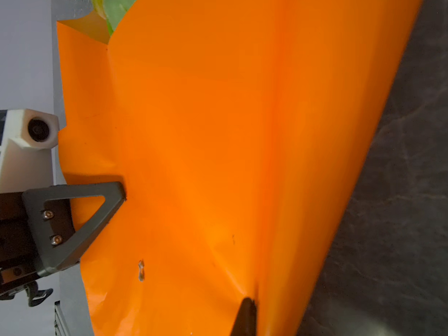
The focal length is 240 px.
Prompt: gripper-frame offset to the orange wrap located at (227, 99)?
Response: 0.9 centimetres to the left, 6.8 centimetres up and 4.0 centimetres forward

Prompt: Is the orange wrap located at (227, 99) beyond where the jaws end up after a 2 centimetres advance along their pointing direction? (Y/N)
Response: Y

